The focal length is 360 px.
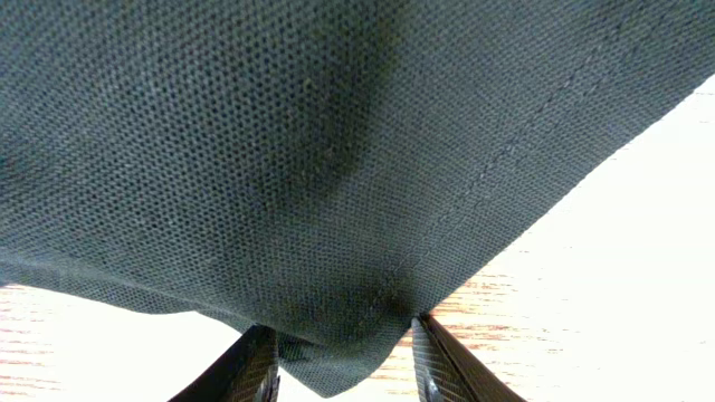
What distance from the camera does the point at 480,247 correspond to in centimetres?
8.3

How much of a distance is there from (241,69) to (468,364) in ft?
0.20

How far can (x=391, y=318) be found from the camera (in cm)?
9.4

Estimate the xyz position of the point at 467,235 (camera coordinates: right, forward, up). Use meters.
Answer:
(0.025, 0.081, -0.008)

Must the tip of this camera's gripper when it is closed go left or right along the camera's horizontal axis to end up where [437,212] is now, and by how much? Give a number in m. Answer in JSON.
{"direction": "right", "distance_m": 0.018}

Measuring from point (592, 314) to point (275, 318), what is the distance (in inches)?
3.19

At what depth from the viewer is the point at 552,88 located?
0.217ft

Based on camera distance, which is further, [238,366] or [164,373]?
[164,373]

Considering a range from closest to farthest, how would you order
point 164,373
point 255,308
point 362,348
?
point 255,308 → point 362,348 → point 164,373

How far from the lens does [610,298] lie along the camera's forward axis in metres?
0.09

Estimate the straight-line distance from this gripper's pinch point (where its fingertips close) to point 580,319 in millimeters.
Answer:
60

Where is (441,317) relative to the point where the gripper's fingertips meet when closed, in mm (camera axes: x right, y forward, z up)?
(25, 7, 2)

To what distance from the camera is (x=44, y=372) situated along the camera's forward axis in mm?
132

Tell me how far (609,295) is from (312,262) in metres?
0.08

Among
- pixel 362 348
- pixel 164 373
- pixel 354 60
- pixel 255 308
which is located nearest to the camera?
pixel 354 60

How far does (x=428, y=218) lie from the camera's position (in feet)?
0.25

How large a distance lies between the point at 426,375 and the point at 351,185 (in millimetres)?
50

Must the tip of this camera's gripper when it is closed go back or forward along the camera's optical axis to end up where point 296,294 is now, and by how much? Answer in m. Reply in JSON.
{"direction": "back", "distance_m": 0.017}

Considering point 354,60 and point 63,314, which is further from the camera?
point 63,314

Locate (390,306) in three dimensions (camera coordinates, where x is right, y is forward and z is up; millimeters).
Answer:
(9, 92, -27)

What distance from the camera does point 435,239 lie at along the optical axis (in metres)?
0.08

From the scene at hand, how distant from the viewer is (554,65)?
0.06 meters

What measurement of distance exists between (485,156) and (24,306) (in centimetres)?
15.0

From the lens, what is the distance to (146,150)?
0.175ft

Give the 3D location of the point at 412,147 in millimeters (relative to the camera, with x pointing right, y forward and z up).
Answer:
(11, 67, 10)

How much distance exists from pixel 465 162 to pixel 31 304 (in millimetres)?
142

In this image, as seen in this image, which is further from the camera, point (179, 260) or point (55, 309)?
point (55, 309)
